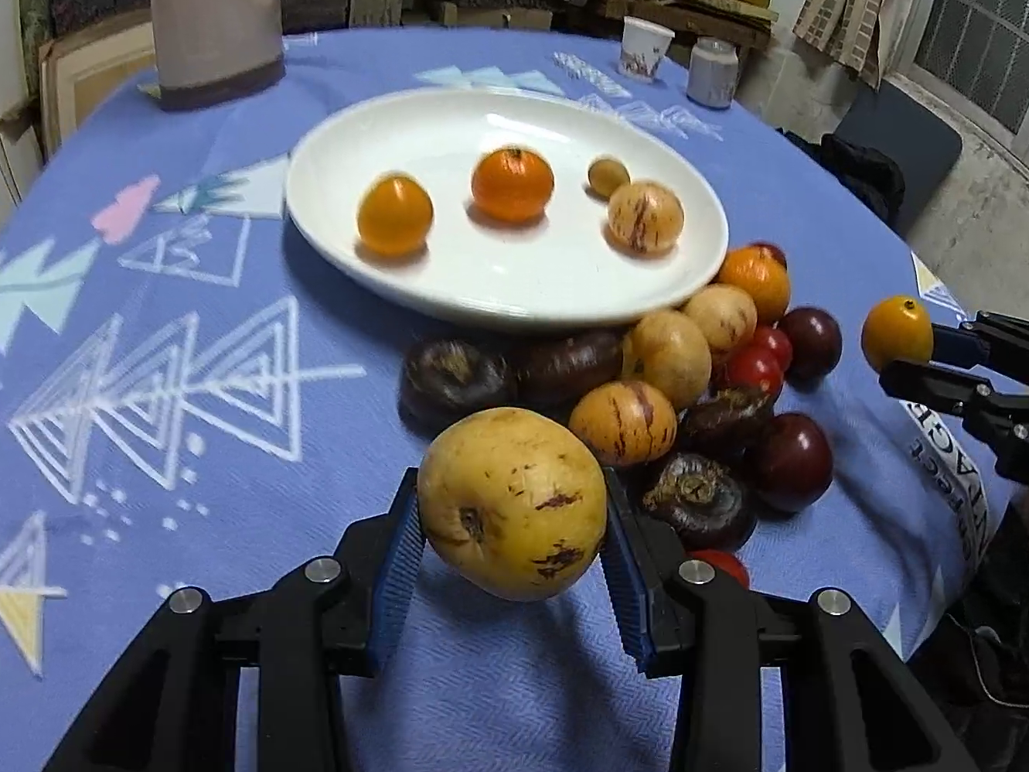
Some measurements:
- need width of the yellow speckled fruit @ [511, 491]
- Maybe 4.2 cm.
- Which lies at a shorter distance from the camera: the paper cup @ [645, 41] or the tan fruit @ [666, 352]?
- Going with the tan fruit.
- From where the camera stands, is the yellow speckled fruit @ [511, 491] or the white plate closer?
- The yellow speckled fruit, I think.
